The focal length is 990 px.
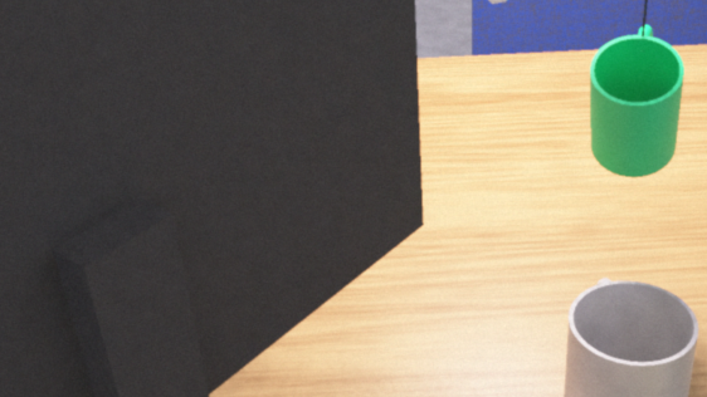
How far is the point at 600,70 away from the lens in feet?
2.477

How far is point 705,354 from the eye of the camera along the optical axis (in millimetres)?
794

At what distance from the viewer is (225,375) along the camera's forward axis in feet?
2.096

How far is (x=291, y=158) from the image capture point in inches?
24.34

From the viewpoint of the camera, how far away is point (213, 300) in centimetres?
60.6

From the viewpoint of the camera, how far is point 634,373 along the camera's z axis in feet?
2.153

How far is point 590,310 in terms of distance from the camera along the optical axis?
2.394 ft

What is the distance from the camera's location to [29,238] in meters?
0.487

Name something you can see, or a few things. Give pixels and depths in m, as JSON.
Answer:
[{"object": "mug", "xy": [625, 393], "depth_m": 0.668}]
